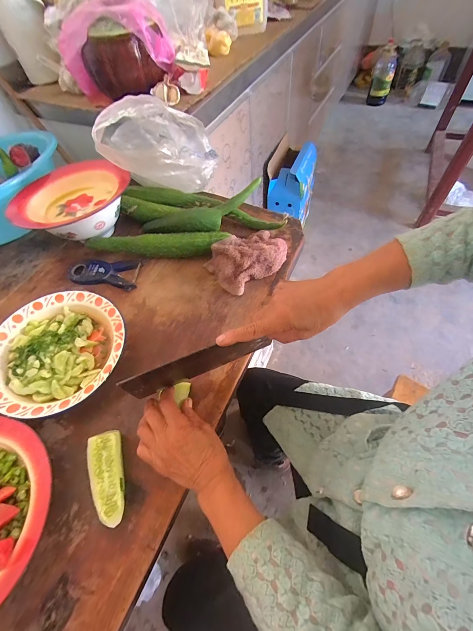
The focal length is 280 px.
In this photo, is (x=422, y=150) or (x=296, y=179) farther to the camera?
(x=422, y=150)

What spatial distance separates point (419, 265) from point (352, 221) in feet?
4.73

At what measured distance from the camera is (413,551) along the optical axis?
0.22 meters

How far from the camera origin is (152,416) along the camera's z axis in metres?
0.36

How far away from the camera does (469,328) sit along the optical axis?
116.3cm

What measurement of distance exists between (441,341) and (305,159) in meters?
1.02

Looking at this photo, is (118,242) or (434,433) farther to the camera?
(118,242)

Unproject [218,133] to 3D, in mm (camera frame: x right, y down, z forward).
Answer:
(-54, -540, 838)

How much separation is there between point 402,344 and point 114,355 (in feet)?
3.85

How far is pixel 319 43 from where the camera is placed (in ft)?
6.46

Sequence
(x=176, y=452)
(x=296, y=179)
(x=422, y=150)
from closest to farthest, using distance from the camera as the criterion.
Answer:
1. (x=176, y=452)
2. (x=296, y=179)
3. (x=422, y=150)

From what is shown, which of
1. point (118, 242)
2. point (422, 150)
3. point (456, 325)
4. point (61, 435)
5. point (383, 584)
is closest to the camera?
point (383, 584)

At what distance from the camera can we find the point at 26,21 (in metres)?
0.69

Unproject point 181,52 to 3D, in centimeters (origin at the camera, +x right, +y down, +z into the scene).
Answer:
(-12.5, -59.5, 63.9)

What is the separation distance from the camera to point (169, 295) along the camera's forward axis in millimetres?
534

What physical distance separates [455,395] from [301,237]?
0.42 metres

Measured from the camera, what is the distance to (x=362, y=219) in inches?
63.43

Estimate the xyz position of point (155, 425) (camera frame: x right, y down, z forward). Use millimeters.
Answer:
(-103, 139, 359)

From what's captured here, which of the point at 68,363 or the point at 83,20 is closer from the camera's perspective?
the point at 68,363

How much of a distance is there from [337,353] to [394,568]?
3.220ft

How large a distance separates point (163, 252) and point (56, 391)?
0.30m

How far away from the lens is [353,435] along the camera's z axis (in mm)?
424

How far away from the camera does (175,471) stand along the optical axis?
0.35m
